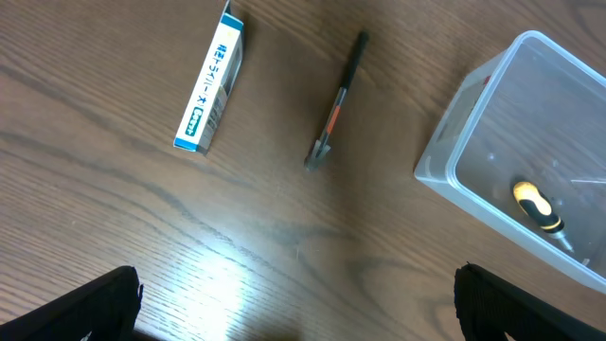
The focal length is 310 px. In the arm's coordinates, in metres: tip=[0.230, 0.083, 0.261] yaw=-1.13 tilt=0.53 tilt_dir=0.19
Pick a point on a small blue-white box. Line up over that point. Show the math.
Small blue-white box: at (210, 80)
Spot straight below the gripper: (270, 213)
Gap right in the image ≈ -0.062 m
Gap up in the image ≈ 0.129 m
Image right, in the arm's axes = (cos(yaw), sin(yaw)) = (cos(-1.13), sin(-1.13)) = (0.427, -0.904)
Image up, in the arm's axes = (-sin(yaw), cos(yaw)) = (0.904, 0.427)
Move = gap right × image right + gap up × image up = -0.062 × (0.427, -0.904) + 0.129 × (0.904, 0.427) = (0.090, 0.111) m
New position = tip + move = (0.230, 0.083) + (0.090, 0.111) = (0.320, 0.194) m
Length of the move = √(0.090² + 0.111²) = 0.143 m
Lined up already (within 0.02 m)? 0.143 ≥ 0.02, so no
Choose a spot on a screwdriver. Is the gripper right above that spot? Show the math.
Screwdriver: at (540, 208)
Spot straight below the gripper: (270, 213)
Gap right in the image ≈ 0.338 m
Gap up in the image ≈ 0.007 m
Image right, in the arm's axes = (cos(yaw), sin(yaw)) = (cos(-1.13), sin(-1.13)) = (0.427, -0.904)
Image up, in the arm's axes = (-sin(yaw), cos(yaw)) = (0.904, 0.427)
Move = gap right × image right + gap up × image up = 0.338 × (0.427, -0.904) + 0.007 × (0.904, 0.427) = (0.151, -0.303) m
New position = tip + move = (0.230, 0.083) + (0.151, -0.303) = (0.381, -0.220) m
Length of the move = √(0.151² + (-0.303)²) = 0.339 m
Lined up (within 0.02 m)? 0.339 ≥ 0.02, so no
